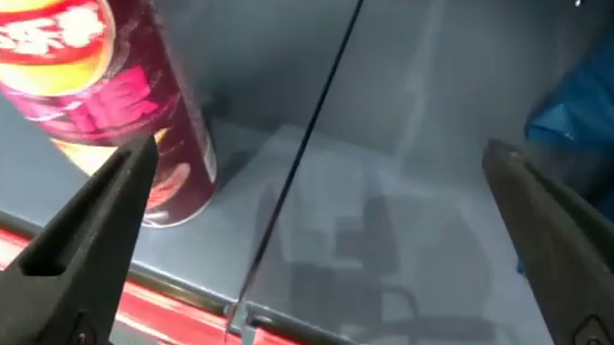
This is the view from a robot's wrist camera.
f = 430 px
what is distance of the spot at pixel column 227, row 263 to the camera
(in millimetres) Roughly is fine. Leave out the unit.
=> 271
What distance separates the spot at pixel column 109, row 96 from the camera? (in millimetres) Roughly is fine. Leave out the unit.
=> 152
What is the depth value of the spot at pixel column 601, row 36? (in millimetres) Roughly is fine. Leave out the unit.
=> 348
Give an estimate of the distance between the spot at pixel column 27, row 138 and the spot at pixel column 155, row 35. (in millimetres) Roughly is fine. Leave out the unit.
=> 213
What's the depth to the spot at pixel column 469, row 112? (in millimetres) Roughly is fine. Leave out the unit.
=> 330
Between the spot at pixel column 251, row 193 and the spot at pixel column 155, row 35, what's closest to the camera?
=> spot at pixel column 155, row 35
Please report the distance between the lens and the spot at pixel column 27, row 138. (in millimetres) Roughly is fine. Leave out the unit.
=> 303
